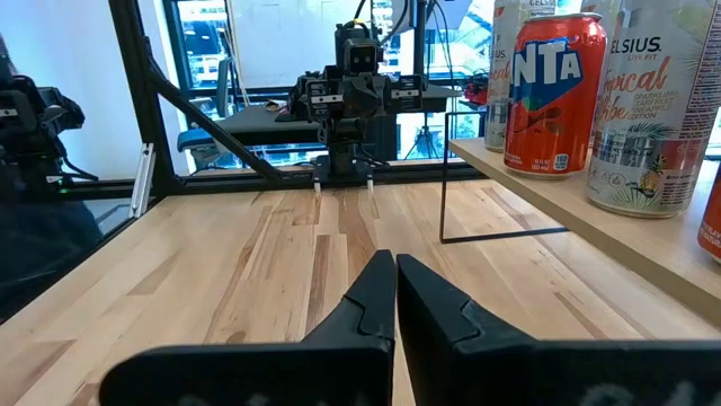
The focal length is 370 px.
camera-to-pixel (55, 19) distance (centimeters)	234.8
depth reading for pixel (605, 246) (centimeters)	21.0
depth reading for pixel (554, 183) (centimeters)	28.9
pixel (573, 265) / pixel (554, 183) distance (centimeters)	21.4
camera depth of pixel (573, 265) (centimeters)	44.9
pixel (76, 122) to pixel (605, 246) straight line (centimeters)	97.5
pixel (215, 31) range from camera (centimeters)	328.9
